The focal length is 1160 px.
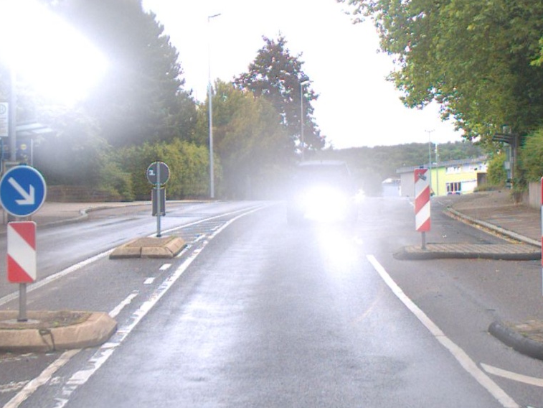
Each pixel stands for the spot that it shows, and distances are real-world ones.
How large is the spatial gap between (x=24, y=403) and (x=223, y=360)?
2.13 m

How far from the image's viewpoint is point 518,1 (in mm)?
36872

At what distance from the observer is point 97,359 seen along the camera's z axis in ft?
30.2

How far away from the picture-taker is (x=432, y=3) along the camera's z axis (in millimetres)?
41967

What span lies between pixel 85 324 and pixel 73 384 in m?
1.92

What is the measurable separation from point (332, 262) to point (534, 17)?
23533 millimetres

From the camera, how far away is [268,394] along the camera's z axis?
786cm

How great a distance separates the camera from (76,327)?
10.0 meters

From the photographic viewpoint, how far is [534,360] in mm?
9703

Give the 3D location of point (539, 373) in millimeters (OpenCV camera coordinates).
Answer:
(2202, 1319, 9546)

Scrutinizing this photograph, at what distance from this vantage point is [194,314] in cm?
1174

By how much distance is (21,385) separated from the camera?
8109 millimetres

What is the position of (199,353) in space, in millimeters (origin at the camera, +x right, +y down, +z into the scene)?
(-623, 1231, 10130)

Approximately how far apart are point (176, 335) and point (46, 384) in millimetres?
2360

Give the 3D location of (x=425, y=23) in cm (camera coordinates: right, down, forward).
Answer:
(566, -631, 4228)

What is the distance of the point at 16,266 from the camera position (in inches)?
397

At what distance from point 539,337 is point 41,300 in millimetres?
5841
